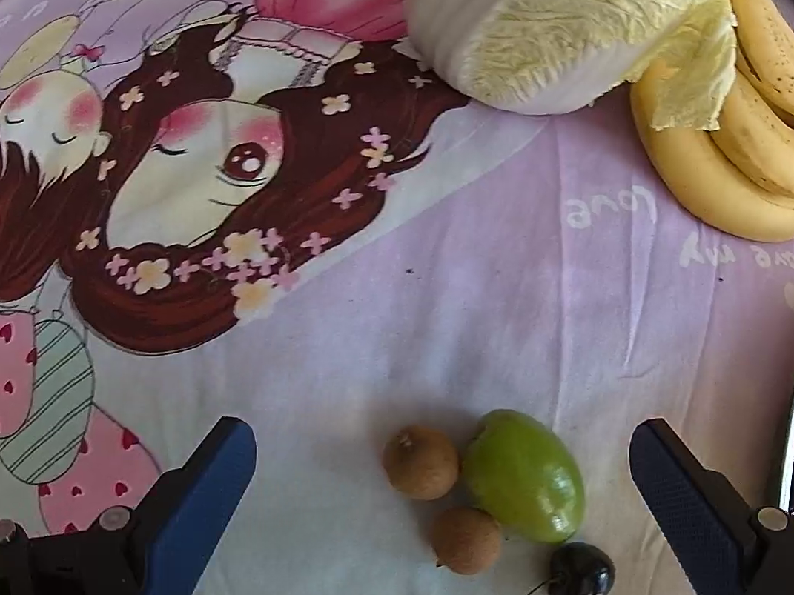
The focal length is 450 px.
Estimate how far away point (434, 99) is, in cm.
20.4
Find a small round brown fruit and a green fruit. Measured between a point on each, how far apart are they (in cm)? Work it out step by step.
Small round brown fruit: at (419, 458), depth ≈ 13.8 cm
Green fruit: at (522, 475), depth ≈ 13.2 cm
Offset in the image plane ≈ 3.3 cm
Depth offset = 13.8 − 13.2 = 0.6 cm
Total distance = √(offset in the image plane² + depth offset²) = √(3.3² + 0.6²) = 3.4 cm
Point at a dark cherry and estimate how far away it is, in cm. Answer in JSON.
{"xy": [580, 582], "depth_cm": 13.3}
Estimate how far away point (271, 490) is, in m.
0.141
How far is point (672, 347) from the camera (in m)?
0.183
